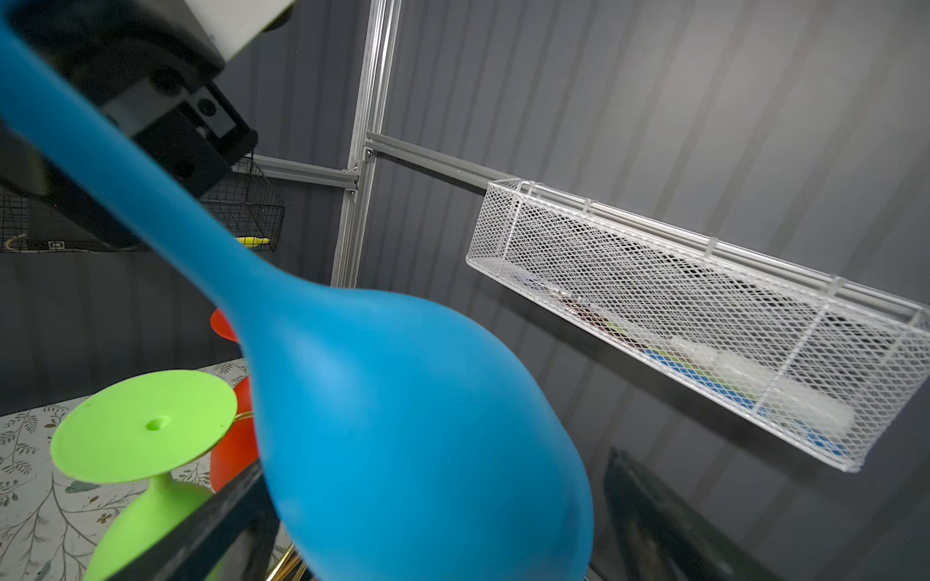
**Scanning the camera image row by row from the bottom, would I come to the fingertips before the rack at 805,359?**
Yes.

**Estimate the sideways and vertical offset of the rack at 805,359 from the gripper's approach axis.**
272 mm right / 71 mm down.

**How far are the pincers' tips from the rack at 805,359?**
Roughly 310 mm.

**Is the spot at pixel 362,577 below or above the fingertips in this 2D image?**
Below.

